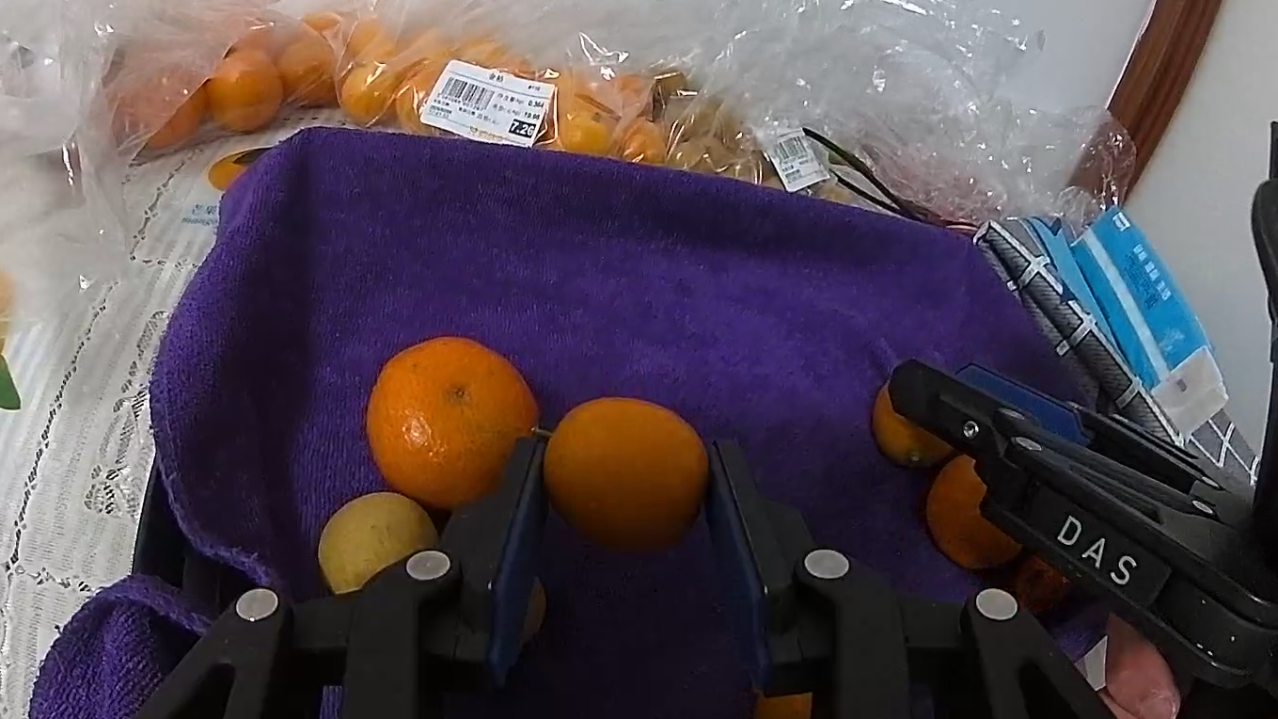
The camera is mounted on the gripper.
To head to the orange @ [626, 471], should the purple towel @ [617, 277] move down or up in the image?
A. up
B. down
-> B
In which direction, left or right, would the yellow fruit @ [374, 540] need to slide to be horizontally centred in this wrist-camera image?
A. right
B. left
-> A
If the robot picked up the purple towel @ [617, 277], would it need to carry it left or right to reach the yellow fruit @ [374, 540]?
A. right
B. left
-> B
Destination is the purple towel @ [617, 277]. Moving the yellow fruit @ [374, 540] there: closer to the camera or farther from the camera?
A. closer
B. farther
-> B
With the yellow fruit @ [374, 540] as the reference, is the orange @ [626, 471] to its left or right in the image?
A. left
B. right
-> B
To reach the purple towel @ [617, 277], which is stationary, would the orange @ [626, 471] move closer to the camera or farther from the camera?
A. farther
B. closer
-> A
